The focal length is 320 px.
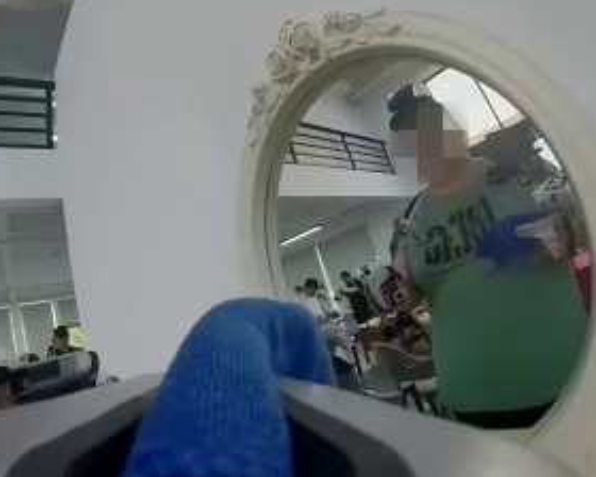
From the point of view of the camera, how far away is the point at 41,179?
77.27 inches

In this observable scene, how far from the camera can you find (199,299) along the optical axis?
2.554ft

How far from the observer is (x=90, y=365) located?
0.284m

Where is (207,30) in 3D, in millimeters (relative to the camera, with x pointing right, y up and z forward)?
(-195, 496, 654)

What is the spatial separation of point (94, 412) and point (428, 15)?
17.60 inches

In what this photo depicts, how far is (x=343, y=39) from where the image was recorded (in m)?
0.389

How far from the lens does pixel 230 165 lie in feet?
2.127

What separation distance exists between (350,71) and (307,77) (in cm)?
6.3

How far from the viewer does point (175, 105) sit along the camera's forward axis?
2.549 feet

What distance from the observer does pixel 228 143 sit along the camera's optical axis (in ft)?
2.126

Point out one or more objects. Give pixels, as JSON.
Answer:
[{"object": "cloth", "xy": [218, 471]}]

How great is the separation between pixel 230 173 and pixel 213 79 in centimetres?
22.9

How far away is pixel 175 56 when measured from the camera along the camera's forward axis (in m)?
0.758

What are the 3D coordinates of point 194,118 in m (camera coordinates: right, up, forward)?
(-0.243, 0.295, 0.720)

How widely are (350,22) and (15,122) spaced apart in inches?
124.51
